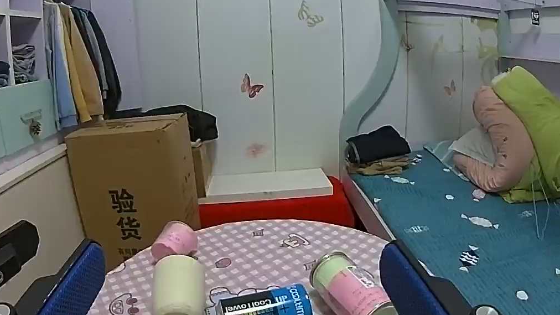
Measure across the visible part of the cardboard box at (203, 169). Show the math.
True size ≈ 29.2 cm
Edge pixels: (203, 141), (203, 197)
Apparent size = 197 - 141 = 56 px
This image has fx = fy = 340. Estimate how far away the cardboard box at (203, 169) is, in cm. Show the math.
Depth = focal length * true size / apparent size = 340 * 29.2 / 56 = 177.3 cm
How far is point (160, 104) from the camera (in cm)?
188.2
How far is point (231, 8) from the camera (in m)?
1.747
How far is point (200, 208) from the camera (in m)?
1.625
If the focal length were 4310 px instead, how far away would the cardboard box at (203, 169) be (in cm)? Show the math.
Depth = focal length * true size / apparent size = 4310 * 29.2 / 56 = 2247.4 cm
